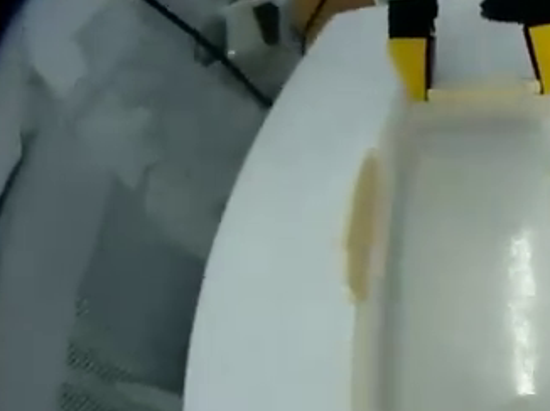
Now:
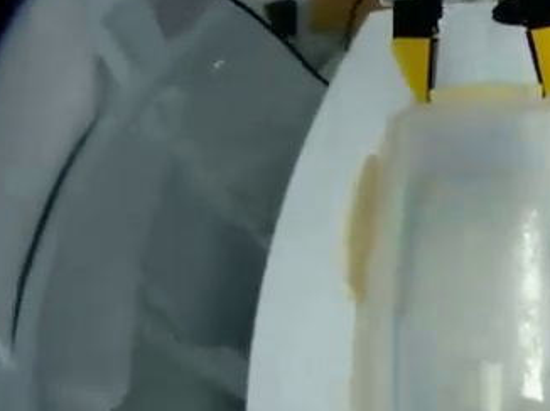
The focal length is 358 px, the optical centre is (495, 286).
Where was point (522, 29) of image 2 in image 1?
[519, 27]
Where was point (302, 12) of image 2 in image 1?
[284, 15]
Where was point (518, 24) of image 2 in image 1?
[515, 22]
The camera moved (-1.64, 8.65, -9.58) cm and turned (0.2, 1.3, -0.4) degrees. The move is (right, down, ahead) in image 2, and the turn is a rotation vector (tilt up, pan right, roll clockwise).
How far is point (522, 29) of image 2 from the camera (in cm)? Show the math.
In image 1: (519, 27)
Lens distortion: too large to triangulate
Depth by eye ~ 40.2 cm
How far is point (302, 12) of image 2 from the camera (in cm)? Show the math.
In image 1: (284, 15)
Lens distortion: too large to triangulate
Depth by eye ~ 77.5 cm
